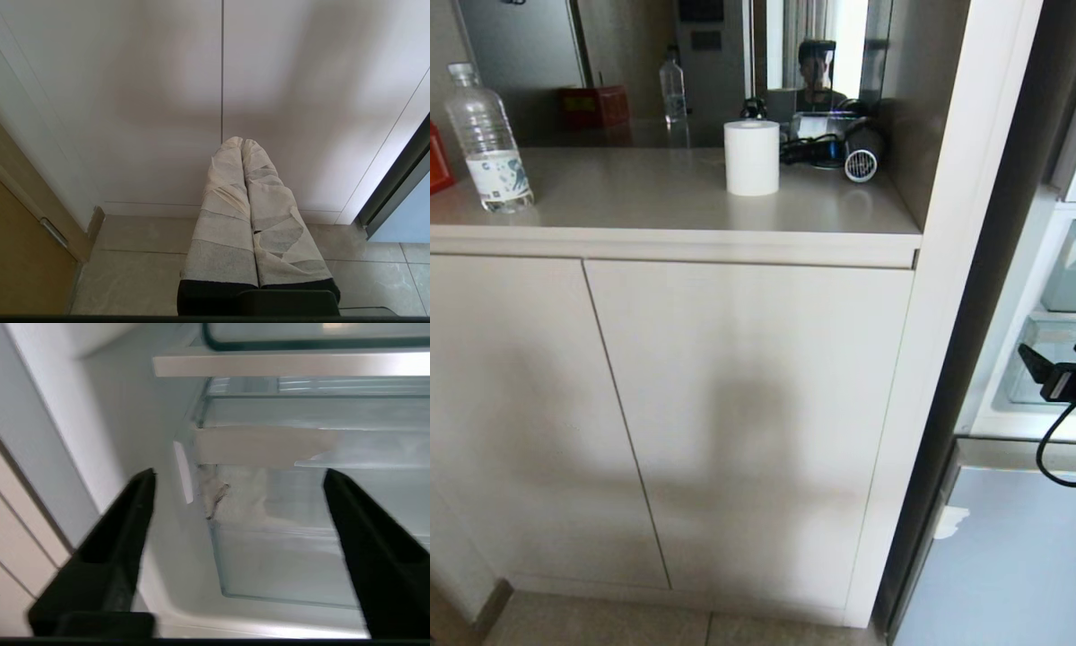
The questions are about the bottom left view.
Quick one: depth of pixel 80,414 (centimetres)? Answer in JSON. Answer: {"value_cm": 11.9}
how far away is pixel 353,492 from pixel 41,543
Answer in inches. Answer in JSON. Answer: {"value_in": 8.7}
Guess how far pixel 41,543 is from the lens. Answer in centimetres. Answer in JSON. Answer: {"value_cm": 22.3}
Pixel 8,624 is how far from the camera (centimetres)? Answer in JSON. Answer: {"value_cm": 32.9}
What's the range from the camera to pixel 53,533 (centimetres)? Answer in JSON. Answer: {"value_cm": 21.6}
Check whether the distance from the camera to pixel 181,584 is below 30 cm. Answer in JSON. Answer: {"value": true}
